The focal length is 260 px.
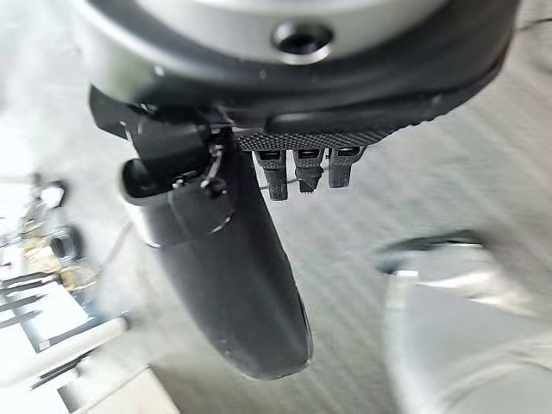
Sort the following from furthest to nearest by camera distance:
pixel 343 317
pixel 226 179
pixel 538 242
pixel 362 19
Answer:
pixel 343 317
pixel 538 242
pixel 226 179
pixel 362 19

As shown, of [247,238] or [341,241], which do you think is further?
[341,241]

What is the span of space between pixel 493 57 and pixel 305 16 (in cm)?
3.8

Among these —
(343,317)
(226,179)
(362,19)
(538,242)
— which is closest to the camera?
(362,19)

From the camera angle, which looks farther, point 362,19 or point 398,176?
point 398,176

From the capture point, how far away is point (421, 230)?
1.851 feet

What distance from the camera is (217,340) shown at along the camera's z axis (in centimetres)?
8.2

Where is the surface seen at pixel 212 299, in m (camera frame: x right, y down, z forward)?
(-0.017, 0.023, 0.072)

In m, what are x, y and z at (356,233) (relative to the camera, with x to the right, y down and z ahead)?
(0.196, 0.042, 0.618)

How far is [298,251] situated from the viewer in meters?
0.674

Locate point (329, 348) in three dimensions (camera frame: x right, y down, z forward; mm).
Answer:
(139, 339, 662)

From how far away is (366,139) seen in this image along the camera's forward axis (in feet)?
0.244

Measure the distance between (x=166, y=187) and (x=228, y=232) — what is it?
19 mm

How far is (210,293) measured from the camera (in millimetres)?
71

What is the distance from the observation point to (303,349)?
0.311 feet

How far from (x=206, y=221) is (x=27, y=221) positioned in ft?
4.604

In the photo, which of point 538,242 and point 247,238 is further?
point 538,242

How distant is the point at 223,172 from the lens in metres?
0.061

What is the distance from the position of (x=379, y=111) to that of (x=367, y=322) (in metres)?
0.662

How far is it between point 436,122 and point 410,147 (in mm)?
66

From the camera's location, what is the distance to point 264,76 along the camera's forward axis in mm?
46

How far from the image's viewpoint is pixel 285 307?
0.276ft

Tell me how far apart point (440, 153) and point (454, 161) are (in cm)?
3.2
